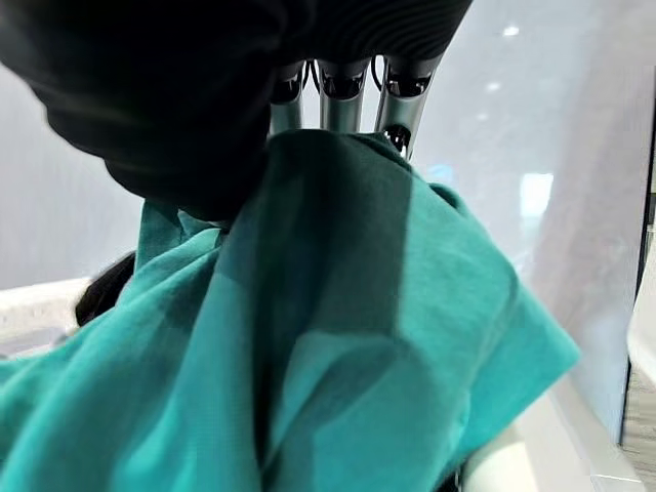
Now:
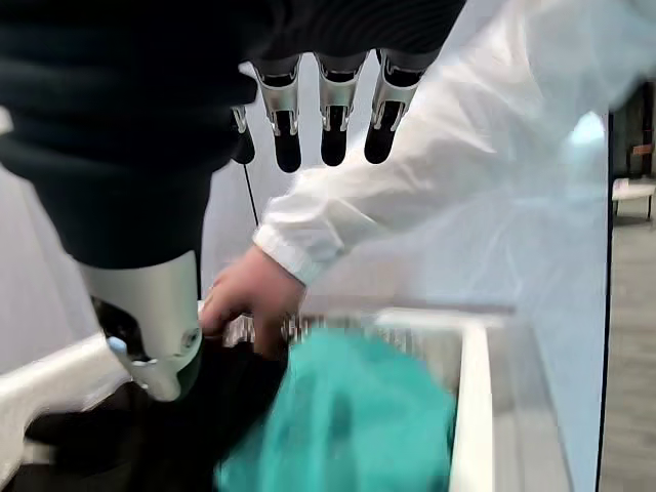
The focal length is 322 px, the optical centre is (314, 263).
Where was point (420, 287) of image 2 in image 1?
hidden
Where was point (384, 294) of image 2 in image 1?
hidden
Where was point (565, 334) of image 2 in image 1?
[578, 374]
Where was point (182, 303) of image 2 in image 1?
moved
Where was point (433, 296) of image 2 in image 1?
hidden
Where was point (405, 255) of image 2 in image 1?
hidden
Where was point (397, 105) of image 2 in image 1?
on the gripper
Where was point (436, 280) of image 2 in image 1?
hidden
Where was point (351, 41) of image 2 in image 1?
on the gripper
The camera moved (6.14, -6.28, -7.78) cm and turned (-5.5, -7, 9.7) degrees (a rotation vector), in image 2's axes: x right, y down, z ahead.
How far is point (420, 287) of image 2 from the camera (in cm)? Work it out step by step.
Match in image 1: hidden, so can't triangulate
Depth ~ 59.5 cm
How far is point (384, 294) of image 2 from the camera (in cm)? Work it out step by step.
Match in image 1: hidden, so can't triangulate
Depth ~ 63.0 cm
